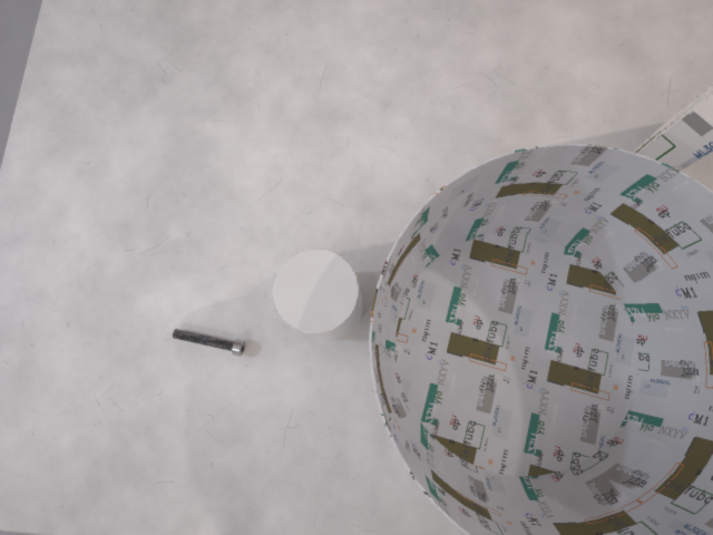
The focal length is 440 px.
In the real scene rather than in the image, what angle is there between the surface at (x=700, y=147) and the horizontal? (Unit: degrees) 90°.
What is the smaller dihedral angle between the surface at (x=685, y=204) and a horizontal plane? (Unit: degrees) 88°.
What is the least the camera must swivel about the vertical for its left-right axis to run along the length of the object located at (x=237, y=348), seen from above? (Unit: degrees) 12°.
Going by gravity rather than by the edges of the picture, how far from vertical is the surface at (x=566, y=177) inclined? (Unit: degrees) 4°.
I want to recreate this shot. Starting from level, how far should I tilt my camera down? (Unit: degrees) 78°.
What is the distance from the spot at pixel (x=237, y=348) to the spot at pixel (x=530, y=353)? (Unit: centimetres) 21.5 centimetres.
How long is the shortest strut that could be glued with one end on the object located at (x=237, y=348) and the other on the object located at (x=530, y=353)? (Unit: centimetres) 10.7 centimetres.
